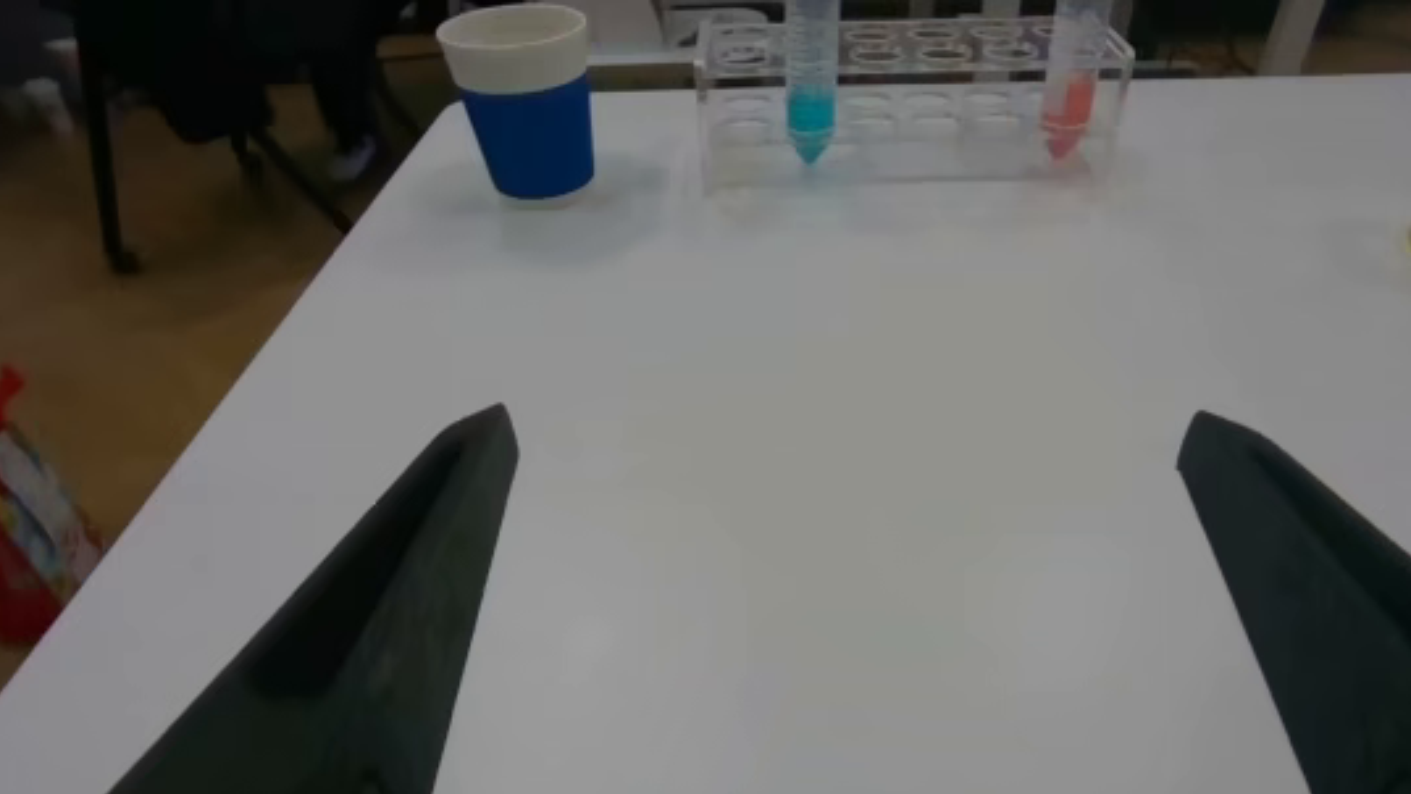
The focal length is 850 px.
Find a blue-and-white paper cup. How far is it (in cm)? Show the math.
Location: (513, 48)
Edge pixels: (466, 105), (587, 100)
Size in the image = sqrt((587 - 466)^2 + (105 - 100)^2) = 121 px
True size: about 6.3 cm
Depth = focal length * true size / size in the image = 850 * 6.3 / 121 = 44.3 cm
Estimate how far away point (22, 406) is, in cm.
153.6
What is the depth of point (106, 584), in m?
0.291
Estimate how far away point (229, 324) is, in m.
1.709
